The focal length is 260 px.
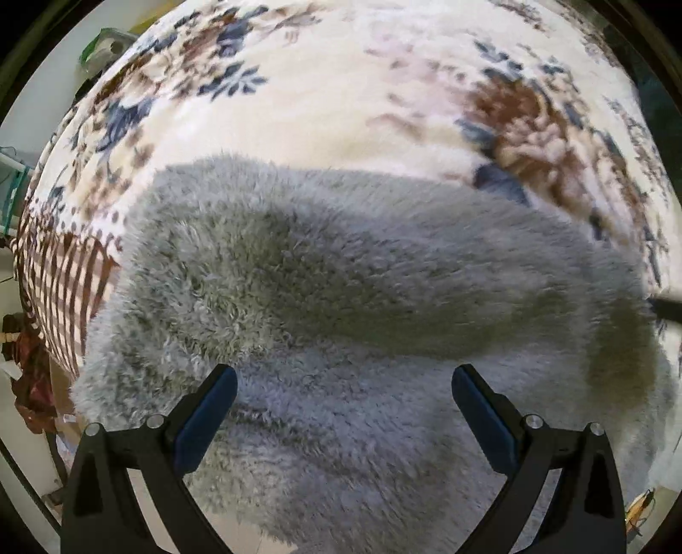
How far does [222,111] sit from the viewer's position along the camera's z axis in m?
0.173

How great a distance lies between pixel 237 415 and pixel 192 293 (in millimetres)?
65

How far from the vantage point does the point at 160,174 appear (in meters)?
0.111

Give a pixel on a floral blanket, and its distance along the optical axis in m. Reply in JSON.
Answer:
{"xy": [341, 85], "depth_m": 0.168}

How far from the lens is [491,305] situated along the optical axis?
0.401ft

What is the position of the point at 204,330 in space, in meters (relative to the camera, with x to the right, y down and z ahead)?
(-0.067, 0.022, 0.118)

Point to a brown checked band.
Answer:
(64, 272)

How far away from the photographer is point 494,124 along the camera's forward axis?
164 mm

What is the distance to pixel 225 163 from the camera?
115mm

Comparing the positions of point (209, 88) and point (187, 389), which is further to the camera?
point (209, 88)

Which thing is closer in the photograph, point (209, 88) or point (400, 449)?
point (400, 449)

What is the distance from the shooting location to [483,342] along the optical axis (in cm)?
12.5

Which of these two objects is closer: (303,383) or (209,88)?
(303,383)

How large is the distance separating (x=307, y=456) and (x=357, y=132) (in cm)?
20.2

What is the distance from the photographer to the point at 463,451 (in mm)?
115

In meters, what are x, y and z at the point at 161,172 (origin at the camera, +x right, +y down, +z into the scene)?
(-0.099, -0.063, 0.111)

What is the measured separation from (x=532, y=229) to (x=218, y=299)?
7.07 inches

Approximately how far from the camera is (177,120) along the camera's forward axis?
175 millimetres

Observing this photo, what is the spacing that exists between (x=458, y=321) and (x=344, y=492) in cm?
11.1

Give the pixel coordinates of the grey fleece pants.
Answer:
[341,272]
